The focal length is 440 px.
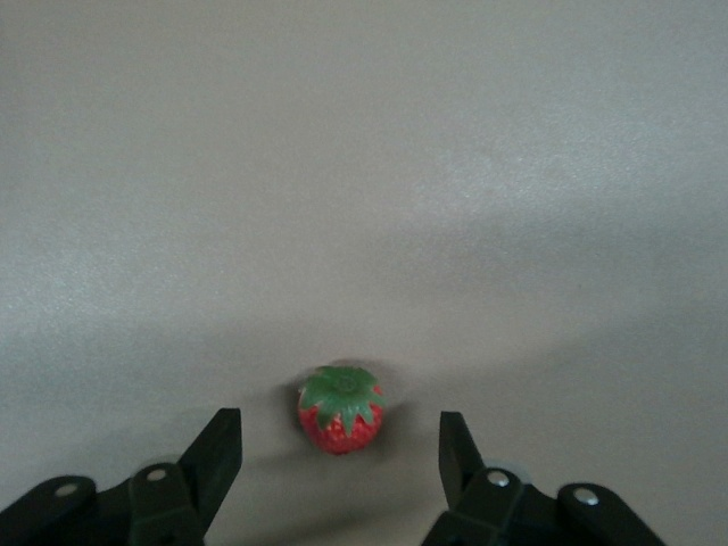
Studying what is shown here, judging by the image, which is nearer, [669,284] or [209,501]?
[209,501]

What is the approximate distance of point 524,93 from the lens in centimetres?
18.1

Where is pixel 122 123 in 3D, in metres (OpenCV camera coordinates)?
(-0.096, -0.061, 0.171)

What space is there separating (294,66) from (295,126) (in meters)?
0.024

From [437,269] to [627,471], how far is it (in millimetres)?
117

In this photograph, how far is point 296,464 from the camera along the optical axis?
0.176 metres

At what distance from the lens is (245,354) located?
0.175 meters

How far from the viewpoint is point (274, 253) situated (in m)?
0.175

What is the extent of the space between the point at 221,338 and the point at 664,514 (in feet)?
0.652

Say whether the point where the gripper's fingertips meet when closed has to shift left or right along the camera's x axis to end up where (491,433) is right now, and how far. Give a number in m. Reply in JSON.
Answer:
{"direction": "right", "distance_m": 0.061}

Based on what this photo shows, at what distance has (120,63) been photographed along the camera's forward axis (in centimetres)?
17.1

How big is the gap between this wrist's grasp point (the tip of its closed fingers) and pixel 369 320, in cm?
4.8

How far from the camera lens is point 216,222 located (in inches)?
6.84

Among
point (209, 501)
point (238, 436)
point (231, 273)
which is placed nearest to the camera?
point (209, 501)

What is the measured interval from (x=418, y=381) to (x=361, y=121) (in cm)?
10.8

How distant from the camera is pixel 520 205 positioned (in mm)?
181

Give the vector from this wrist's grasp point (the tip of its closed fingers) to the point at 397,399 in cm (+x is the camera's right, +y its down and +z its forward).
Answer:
(2.2, -1.3, 1.4)

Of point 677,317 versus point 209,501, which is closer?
point 209,501

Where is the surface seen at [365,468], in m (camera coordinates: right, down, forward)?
(-0.001, 0.077, 0.178)

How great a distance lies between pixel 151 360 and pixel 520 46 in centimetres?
19.6

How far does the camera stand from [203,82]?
0.173 meters

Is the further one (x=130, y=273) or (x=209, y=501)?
(x=130, y=273)

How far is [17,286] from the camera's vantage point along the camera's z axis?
0.170m

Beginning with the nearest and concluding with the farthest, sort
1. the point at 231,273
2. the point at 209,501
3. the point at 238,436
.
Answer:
the point at 209,501, the point at 238,436, the point at 231,273

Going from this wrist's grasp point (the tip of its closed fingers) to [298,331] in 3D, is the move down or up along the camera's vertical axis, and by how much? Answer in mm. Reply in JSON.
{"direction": "up", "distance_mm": 41}

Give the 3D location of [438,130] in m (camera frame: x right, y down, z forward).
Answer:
(0.029, -0.060, 0.179)

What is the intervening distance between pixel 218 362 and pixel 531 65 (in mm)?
175
